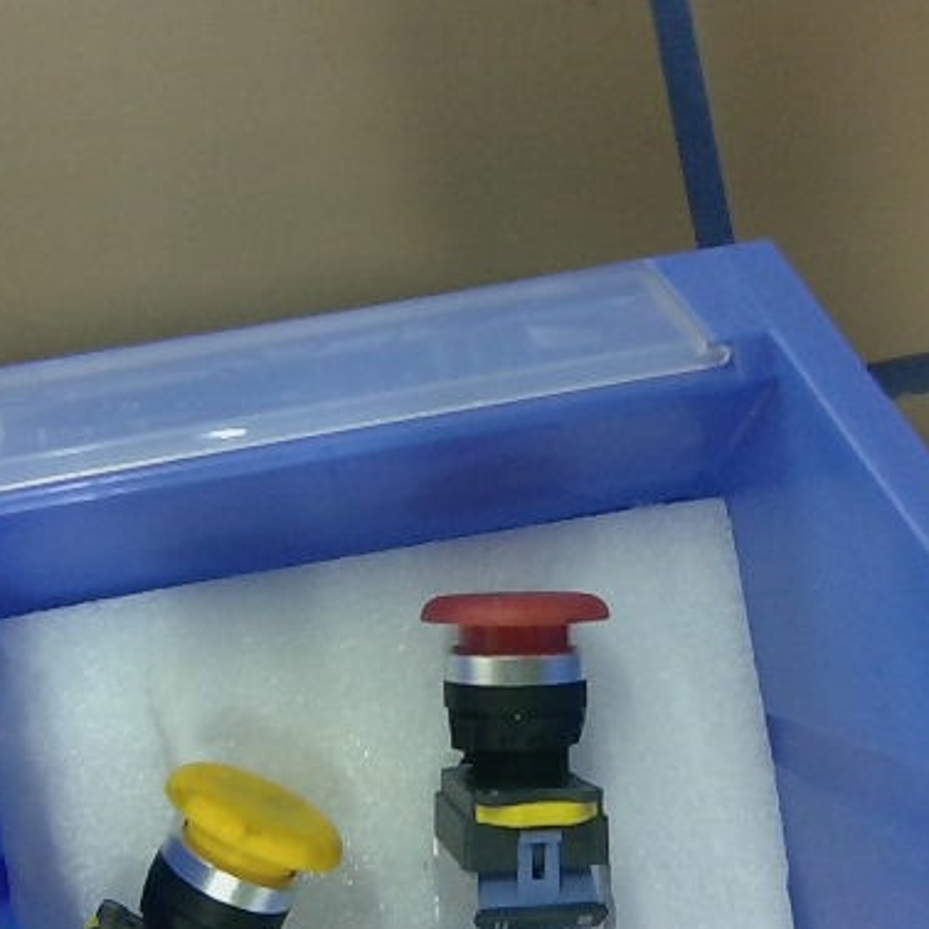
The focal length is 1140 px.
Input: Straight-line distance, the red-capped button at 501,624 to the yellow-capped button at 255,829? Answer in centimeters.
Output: Around 6.1 cm.
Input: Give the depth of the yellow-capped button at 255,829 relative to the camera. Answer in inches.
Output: Close to 8.5 in.
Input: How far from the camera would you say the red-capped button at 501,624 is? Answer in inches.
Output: Maybe 8.7 in.
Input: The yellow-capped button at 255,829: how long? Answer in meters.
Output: Probably 0.036 m.
